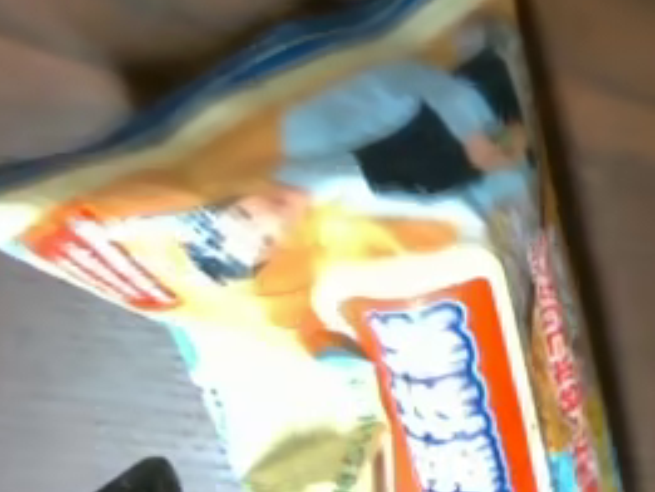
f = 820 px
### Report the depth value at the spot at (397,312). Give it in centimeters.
17.2 centimeters

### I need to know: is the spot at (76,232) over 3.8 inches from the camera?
Yes

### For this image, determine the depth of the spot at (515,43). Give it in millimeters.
194 millimeters

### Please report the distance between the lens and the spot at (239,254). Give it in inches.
6.7 inches

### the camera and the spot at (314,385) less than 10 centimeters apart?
No

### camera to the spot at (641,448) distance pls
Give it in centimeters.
23.2 centimeters

